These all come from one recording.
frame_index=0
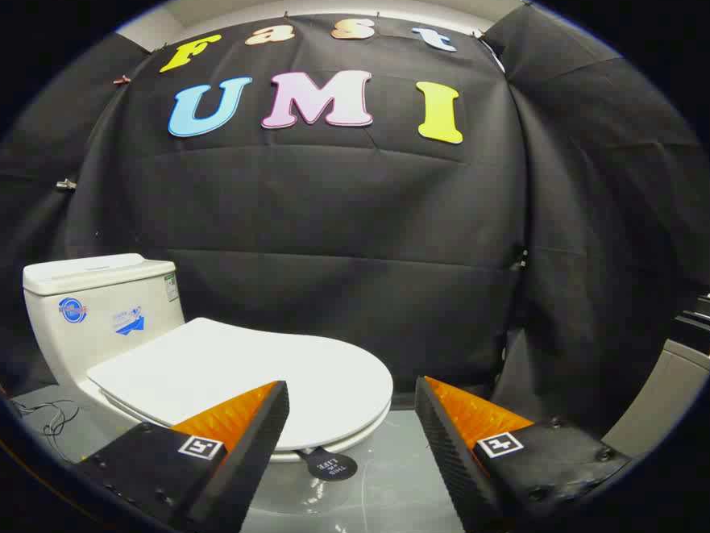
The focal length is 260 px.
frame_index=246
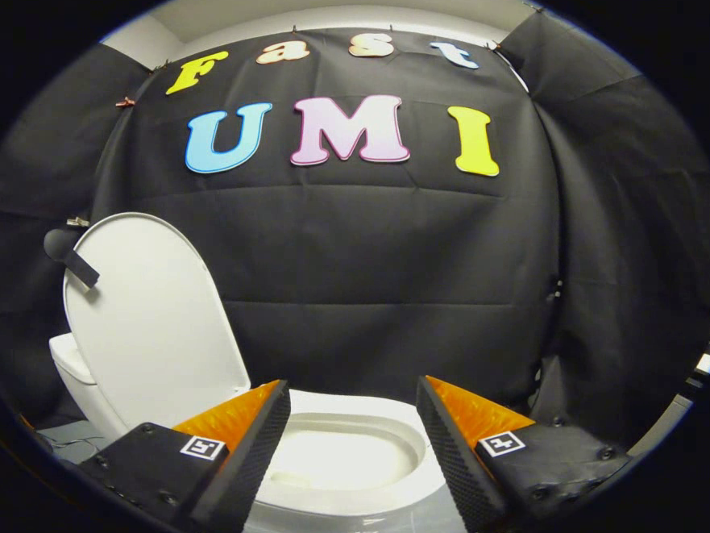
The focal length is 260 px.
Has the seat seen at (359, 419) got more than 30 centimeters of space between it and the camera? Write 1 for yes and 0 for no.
1

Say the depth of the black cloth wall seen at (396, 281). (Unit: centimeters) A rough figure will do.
75 centimeters.

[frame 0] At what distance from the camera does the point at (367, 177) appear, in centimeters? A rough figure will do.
77 centimeters.

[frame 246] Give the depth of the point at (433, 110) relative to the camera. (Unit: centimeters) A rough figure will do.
74 centimeters.

